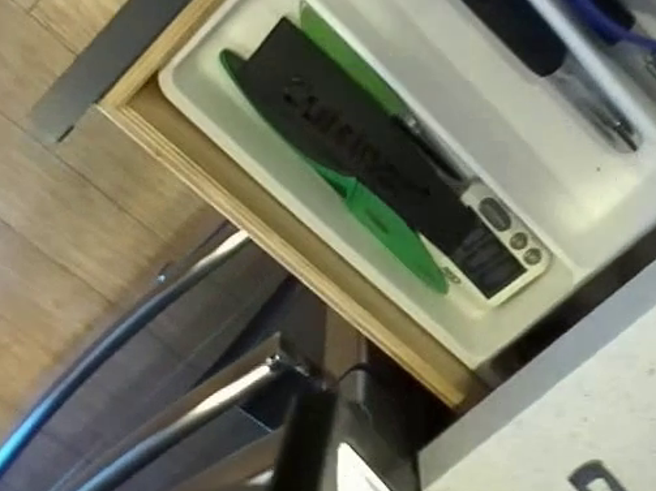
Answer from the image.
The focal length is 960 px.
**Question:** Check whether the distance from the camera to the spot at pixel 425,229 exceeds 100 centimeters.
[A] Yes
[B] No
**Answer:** B

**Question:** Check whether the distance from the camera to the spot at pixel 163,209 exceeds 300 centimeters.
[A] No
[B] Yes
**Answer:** A

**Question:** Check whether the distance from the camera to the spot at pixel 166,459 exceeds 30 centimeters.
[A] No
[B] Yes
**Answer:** B

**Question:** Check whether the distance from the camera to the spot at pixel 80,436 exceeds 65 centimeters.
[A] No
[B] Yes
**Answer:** B

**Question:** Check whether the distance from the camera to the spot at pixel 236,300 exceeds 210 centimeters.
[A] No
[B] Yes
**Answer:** A

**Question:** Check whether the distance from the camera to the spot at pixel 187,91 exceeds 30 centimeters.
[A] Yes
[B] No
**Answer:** A

